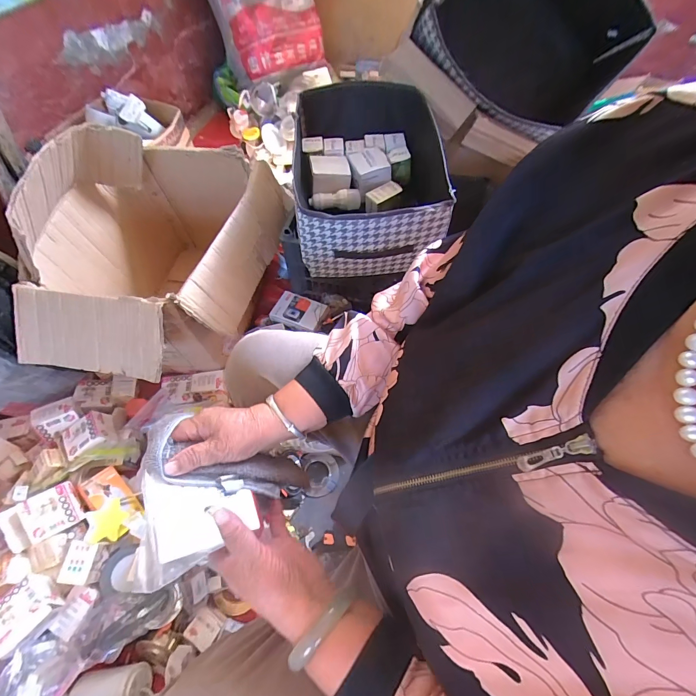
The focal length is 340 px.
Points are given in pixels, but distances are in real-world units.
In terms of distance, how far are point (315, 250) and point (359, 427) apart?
0.381m

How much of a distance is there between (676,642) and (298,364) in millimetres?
380

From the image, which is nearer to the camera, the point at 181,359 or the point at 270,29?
the point at 181,359

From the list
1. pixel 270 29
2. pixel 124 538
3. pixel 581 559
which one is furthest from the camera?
pixel 270 29

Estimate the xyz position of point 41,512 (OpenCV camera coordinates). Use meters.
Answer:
(-0.580, 0.310, 0.651)

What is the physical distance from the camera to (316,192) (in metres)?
0.850

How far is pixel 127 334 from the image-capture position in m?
0.649

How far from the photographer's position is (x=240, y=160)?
0.878 meters

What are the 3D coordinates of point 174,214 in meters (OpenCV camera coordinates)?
(-0.540, -0.416, 1.076)

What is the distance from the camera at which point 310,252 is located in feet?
2.292

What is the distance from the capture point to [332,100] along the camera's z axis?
31.76 inches

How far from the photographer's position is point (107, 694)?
566 mm

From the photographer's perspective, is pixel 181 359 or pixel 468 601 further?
pixel 181 359

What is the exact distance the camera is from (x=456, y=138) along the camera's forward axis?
0.827 metres

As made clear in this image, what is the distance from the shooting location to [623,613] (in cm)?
14.4

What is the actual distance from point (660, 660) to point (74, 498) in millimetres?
895

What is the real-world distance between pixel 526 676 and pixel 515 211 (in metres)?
0.260

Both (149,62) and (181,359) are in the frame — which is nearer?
(181,359)

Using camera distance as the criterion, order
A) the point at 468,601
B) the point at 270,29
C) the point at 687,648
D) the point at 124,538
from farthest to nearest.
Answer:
the point at 270,29 → the point at 124,538 → the point at 468,601 → the point at 687,648

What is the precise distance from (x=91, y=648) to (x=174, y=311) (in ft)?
1.948

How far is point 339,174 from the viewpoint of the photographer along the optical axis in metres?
0.852

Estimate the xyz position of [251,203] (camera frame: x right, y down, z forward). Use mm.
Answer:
(-225, -338, 806)

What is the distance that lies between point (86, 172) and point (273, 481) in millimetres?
916
